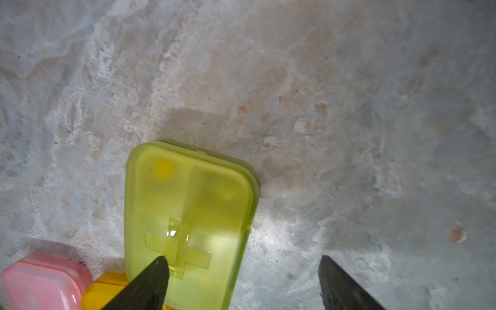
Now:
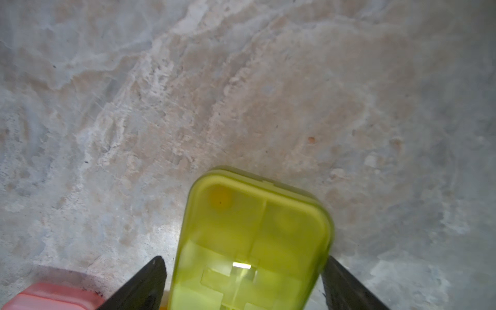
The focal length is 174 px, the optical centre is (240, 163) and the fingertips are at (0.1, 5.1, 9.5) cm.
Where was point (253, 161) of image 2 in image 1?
[193, 134]
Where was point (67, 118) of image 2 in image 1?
[36, 104]
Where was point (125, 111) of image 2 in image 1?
[81, 93]
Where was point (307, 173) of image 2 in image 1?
[242, 143]
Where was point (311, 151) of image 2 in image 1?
[243, 121]
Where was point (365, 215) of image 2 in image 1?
[301, 182]
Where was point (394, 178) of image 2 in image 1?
[324, 143]
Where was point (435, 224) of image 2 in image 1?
[369, 189]
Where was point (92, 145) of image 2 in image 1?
[58, 126]
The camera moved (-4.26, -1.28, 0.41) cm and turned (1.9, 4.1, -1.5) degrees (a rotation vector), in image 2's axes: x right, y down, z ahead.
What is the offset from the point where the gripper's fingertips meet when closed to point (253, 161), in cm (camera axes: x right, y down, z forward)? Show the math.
In image 1: (193, 134)
Lens distortion: small
Without the rotation = (193, 134) rotated by (-1.9, -4.1, 1.5) degrees = (180, 138)
Parallax in x = 180 - 253 = -73 px
Pixels from centre = 180 - 240 = -60 px
Depth = (focal length * move right - pixels from centre * move ahead) / parallax = (174 * (-4.26) - (-60) * 0.41) / (-73) = (-741.24 - (-24.6)) / (-73) = -716.64 / (-73) = 9.8 cm
Right of the camera = (x - centre x) * depth / focal length = (253 - 240) * 9.8 / 174 = 0.7 cm
Down from the camera = (y - centre y) * depth / focal length = (161 - 163) * 9.8 / 174 = -0.1 cm
From the fingertips = (right, down, depth) - fingertips = (0.7, -0.1, 9.8) - (0.1, 5.1, 9.5) = (0.6, -5.2, 0.3) cm
Would closing now pinch that exact spot? no
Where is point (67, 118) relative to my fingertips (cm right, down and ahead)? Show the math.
In image 1: (36, 104)
Lens distortion: small
Without the rotation = (36, 104) rotated by (-1.9, -4.1, 1.5) degrees = (8, 99)
Parallax in x = 8 - 67 = -59 px
Pixels from centre = 8 - 240 = -232 px
Depth = (focal length * move right - pixels from centre * move ahead) / parallax = (174 * (-4.26) - (-232) * 0.41) / (-59) = (-741.24 - (-95.12)) / (-59) = -646.12 / (-59) = 11.0 cm
Right of the camera = (x - centre x) * depth / focal length = (67 - 240) * 11.0 / 174 = -10.9 cm
Down from the camera = (y - centre y) * depth / focal length = (118 - 163) * 11.0 / 174 = -2.8 cm
From the fingertips = (right, down, depth) - fingertips = (-10.9, -2.8, 11.0) - (0.1, 5.1, 9.5) = (-11.0, -7.9, 1.5) cm
Would closing now pinch that exact spot? no
